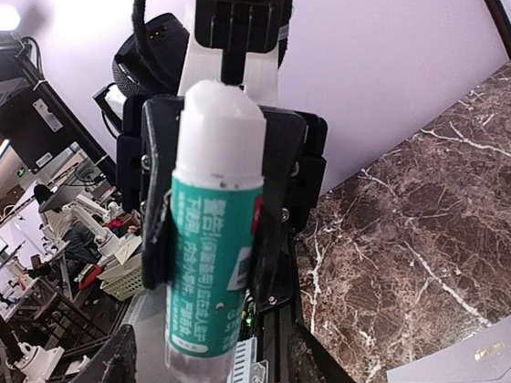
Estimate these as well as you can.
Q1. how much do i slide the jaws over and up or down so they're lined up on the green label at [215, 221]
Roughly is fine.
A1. About 0.00 meters right and 0.05 meters up.

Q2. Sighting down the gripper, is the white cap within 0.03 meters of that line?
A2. no

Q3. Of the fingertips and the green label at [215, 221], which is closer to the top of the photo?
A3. The green label at [215, 221] is closer to the top edge than the fingertips.

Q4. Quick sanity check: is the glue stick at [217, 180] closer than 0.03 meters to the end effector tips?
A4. no

